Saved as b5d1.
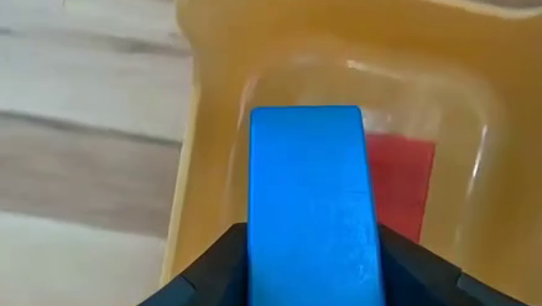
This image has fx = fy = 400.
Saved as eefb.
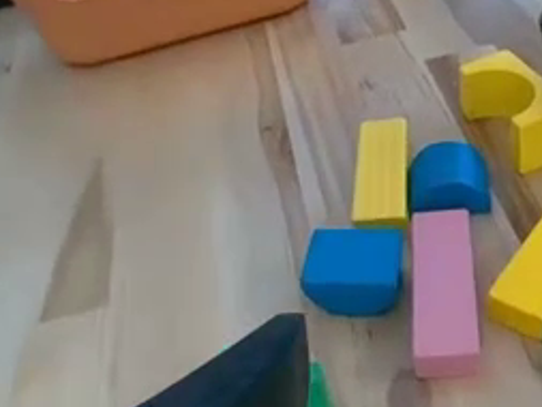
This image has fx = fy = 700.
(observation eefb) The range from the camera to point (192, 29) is 482 mm.
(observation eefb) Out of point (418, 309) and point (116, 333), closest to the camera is point (418, 309).
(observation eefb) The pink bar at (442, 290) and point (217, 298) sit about 101 mm from each other.
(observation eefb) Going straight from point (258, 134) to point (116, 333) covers 138 mm.
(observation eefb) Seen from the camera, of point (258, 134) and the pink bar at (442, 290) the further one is point (258, 134).
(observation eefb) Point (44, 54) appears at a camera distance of 524 mm.
